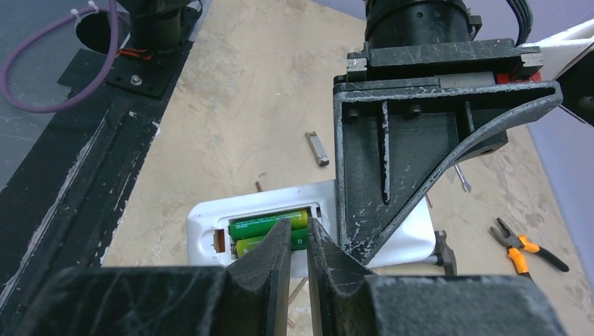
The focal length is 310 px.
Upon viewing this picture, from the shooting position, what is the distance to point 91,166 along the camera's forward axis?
1.098 ft

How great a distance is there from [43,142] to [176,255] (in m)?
0.19

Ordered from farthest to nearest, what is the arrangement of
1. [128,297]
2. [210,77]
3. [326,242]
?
[210,77] → [326,242] → [128,297]

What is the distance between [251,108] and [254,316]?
41.7 centimetres

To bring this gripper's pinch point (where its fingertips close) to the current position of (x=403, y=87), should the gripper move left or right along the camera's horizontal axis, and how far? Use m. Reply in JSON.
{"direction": "right", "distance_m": 0.049}

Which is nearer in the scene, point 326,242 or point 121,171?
point 326,242

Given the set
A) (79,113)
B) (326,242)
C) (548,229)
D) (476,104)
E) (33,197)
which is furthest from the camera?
(548,229)

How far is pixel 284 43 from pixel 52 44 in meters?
0.33

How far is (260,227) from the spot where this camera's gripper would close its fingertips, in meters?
0.02

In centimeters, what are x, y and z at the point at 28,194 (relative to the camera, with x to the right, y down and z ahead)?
(-27.4, 2.3, 30.0)

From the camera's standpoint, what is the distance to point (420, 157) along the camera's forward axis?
0.15 m

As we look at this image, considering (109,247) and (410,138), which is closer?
(410,138)

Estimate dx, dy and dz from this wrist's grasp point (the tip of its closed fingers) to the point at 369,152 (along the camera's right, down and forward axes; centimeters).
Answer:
(3.5, -3.6, 0.2)

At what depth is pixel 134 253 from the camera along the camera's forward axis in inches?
12.08

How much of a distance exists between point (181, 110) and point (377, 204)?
0.34 m

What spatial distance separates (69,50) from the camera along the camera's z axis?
1.290 feet

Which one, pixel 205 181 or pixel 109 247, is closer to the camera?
pixel 109 247

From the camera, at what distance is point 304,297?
340mm

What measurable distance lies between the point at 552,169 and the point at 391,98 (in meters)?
0.67

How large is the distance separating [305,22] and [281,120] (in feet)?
0.85

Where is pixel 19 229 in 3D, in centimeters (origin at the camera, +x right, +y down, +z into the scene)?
(-26.9, 5.4, 28.5)

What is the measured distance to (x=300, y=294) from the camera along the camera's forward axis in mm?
341

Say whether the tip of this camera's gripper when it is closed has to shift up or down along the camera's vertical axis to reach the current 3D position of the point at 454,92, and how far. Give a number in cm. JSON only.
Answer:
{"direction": "up", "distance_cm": 6.2}

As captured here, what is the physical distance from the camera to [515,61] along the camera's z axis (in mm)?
140

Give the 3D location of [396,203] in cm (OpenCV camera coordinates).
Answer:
(4.5, 1.5, 14.4)

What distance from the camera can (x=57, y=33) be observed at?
399mm

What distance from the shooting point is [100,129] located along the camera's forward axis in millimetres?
358
